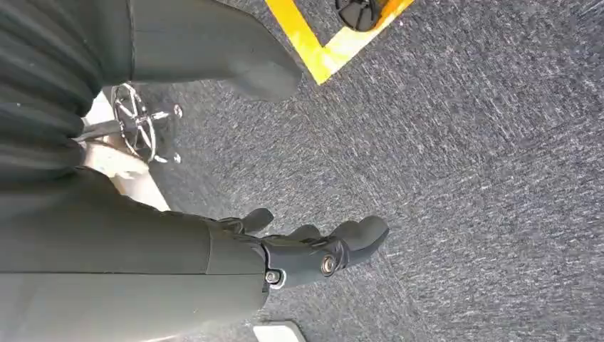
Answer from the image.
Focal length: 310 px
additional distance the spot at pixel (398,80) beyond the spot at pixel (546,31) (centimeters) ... 16
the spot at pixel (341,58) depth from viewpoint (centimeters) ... 70
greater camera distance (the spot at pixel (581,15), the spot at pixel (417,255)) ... spot at pixel (417,255)
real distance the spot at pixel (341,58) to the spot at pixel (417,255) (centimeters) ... 51
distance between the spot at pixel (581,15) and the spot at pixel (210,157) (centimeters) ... 104
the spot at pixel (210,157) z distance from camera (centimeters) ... 114
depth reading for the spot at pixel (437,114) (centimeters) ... 62
